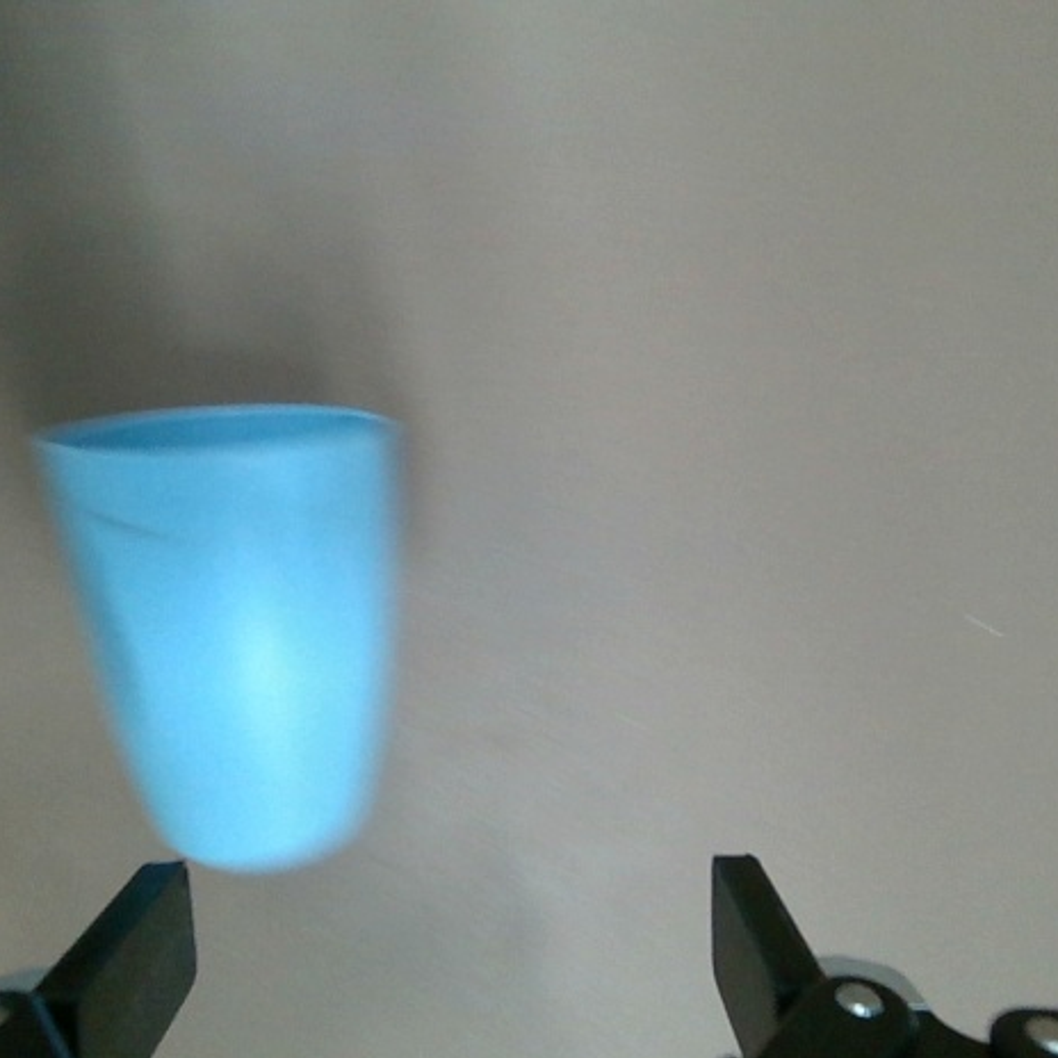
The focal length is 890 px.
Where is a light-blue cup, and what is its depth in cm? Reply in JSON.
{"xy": [229, 534], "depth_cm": 19.7}
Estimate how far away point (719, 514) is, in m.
0.296
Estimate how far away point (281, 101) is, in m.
0.245
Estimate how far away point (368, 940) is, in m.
0.285
